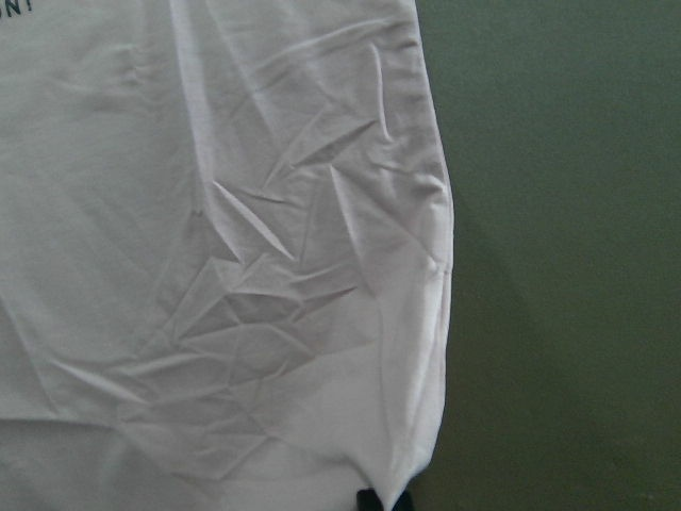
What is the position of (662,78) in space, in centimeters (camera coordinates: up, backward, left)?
(7.4, -20.5, -13.4)

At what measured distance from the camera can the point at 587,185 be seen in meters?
0.21

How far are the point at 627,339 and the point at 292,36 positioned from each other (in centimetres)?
19.8

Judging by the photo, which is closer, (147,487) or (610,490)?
(610,490)

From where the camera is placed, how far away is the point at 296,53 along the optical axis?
0.746 ft

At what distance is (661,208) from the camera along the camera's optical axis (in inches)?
8.02

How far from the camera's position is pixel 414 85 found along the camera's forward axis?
0.721ft

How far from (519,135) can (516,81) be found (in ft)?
0.08

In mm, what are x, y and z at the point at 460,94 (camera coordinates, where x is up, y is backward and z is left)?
(70, -217, -52)

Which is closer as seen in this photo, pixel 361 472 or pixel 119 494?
pixel 361 472

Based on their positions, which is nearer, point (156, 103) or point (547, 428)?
point (547, 428)

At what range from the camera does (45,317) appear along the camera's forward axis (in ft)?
0.78

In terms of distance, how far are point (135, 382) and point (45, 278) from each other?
69 millimetres

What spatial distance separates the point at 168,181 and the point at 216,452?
128mm

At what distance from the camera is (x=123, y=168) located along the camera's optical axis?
0.24m

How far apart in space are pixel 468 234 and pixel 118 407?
18.0 centimetres

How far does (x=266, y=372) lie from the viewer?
0.22m

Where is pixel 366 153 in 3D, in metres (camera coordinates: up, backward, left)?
(0.045, -0.221, -0.011)

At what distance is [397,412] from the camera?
0.642 feet

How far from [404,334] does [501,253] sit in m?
0.06

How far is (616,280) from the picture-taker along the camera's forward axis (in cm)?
20.5
